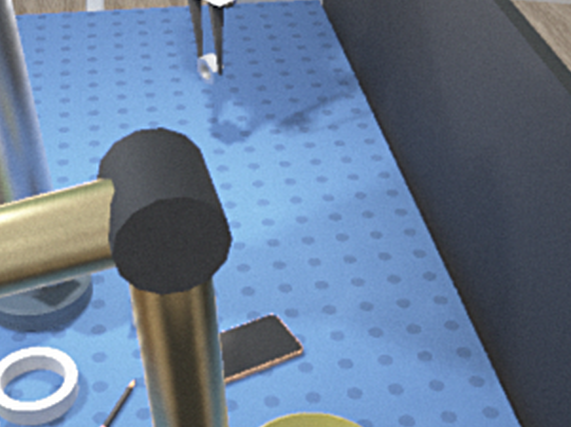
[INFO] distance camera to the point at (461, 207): 1304 millimeters.
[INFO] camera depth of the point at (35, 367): 1177 millimeters.
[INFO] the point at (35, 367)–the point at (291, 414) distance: 314 millimeters.
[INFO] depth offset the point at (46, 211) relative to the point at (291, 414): -455 millimeters.
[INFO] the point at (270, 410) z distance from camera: 1140 millimeters.
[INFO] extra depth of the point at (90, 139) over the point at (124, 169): 943 millimeters.
